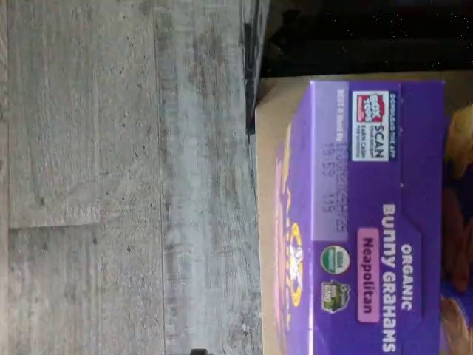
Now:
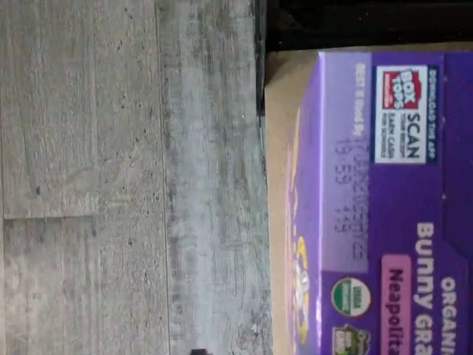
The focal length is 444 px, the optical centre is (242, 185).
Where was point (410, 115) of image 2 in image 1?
[377, 126]
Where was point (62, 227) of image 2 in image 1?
[65, 235]
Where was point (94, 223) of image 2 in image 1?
[95, 232]
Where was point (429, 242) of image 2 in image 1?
[392, 218]
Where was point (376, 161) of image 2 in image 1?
[353, 160]
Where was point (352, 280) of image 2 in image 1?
[336, 247]
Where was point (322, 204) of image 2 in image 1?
[314, 191]
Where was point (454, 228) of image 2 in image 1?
[409, 208]
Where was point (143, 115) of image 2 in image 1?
[142, 133]
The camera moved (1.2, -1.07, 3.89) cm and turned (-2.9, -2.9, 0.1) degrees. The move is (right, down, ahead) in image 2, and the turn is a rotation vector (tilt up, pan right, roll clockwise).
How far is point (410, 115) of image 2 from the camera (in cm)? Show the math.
In image 1: (377, 126)
Lens distortion: small
Corrected for the turn = (377, 126) rotated by (2.9, 2.9, -0.1) degrees = (403, 101)
Disparity in y = 101 − 115 = -14 px
Pixels from centre = 101 − 185 = -84 px
Depth = (focal length × move down − pixels from centre × move ahead) / disparity = (444 × (-1.07) − (-84) × 3.89) / (-14) = (-475.08 − (-326.76)) / (-14) = -148.32 / (-14) = 10.6 cm
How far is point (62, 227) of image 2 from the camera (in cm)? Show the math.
In image 1: (65, 235)
Lens distortion: small
Corrected for the turn = (65, 235) rotated by (2.9, 2.9, -0.1) degrees = (91, 212)
Disparity in x = 91 − 62 = 29 px
Pixels from centre = 91 − 242 = -151 px
Depth = (focal length × move right − pixels from centre × move ahead) / disparity = (444 × 1.2 − (-151) × 3.89) / 29 = (532.8 − (-587.39)) / 29 = 1120.19 / 29 = 38.6 cm
